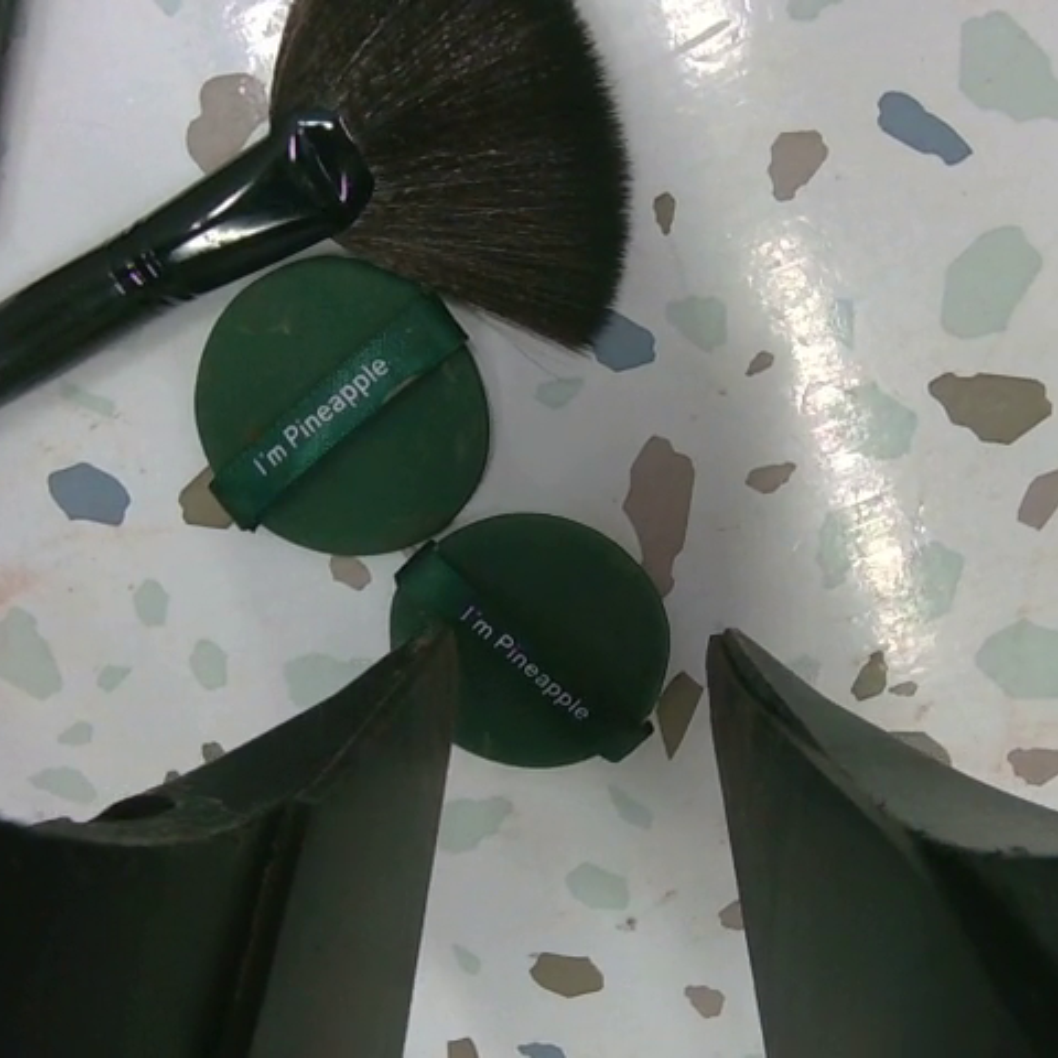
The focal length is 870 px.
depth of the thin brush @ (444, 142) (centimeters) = 13.0
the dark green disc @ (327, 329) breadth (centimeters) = 5.0
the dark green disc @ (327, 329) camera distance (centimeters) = 14.4
